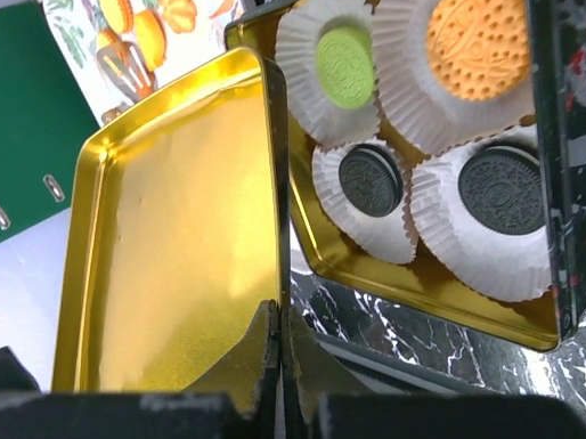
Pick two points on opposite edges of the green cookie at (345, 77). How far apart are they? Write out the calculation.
Physical size ≈ 4.4 cm
Edges: (339, 26), (349, 108)
Size in pixels = √((349 - 339)² + (108 - 26)²) = 83 px
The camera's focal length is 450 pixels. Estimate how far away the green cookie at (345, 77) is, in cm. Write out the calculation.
Depth = focal length · physical size / size in pixels = 450 · 4.4 / 83 = 23.9 cm
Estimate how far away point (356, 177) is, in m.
0.284
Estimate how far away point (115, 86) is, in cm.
55.3
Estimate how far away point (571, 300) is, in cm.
17.8
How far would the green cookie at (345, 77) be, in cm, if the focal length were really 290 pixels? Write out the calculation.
Depth = focal length · physical size / size in pixels = 290 · 4.4 / 83 = 15.4 cm
